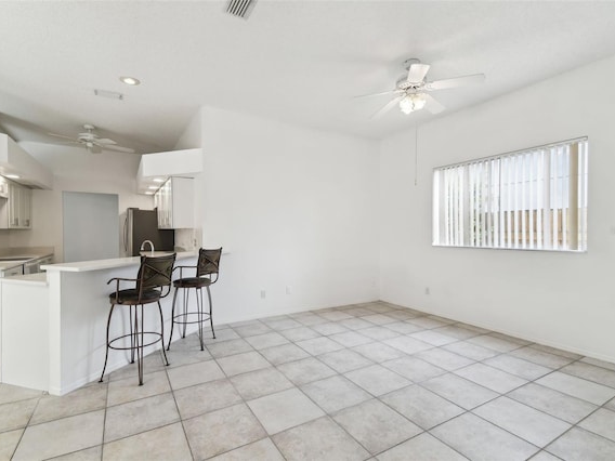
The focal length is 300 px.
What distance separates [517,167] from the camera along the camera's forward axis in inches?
150

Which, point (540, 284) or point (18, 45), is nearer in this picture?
point (18, 45)

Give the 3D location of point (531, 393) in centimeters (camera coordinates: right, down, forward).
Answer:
(183, 134, 248)

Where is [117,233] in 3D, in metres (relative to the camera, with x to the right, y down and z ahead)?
(-4.21, 0.06, 6.52)

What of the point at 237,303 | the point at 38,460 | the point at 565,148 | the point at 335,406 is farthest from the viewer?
the point at 237,303

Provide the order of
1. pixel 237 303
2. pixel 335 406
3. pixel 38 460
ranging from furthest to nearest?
pixel 237 303 → pixel 335 406 → pixel 38 460

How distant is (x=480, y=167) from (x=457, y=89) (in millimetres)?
1163

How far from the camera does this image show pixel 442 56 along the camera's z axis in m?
2.98

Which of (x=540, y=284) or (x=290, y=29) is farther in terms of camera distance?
(x=540, y=284)

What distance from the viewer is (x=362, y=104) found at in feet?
13.5

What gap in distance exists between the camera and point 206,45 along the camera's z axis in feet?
9.07

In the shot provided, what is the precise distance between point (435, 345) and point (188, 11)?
4.07 meters

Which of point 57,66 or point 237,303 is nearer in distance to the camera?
point 57,66

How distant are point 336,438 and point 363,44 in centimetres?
319

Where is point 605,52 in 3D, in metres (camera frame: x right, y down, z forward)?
(2.92, -1.75, 2.98)

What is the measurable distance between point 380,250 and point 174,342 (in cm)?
383

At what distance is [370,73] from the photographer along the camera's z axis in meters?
3.26

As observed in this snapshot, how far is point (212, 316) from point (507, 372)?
11.4 feet

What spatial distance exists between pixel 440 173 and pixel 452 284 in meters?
1.73

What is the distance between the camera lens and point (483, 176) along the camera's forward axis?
4200 mm

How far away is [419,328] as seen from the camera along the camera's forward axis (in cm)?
410

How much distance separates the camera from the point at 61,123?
15.1 ft

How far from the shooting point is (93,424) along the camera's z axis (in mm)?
2012
